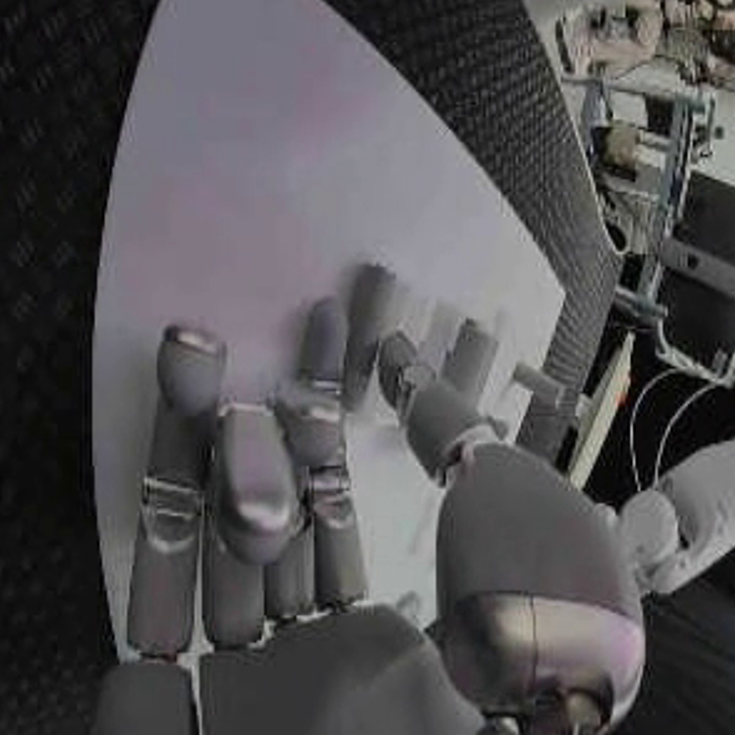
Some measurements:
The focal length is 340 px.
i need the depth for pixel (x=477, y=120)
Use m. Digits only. 0.160
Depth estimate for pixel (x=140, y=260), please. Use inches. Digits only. 3.2
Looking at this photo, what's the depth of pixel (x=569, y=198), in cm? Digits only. 27.8
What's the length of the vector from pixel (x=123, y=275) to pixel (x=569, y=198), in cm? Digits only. 34.9
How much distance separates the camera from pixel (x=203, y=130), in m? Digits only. 0.082
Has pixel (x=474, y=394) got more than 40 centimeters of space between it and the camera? nope
